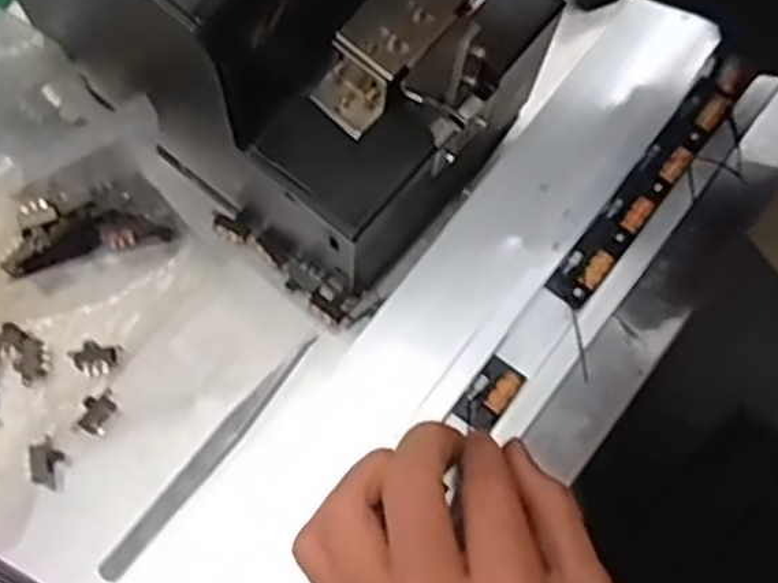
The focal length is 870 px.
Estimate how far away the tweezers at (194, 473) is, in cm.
36.3
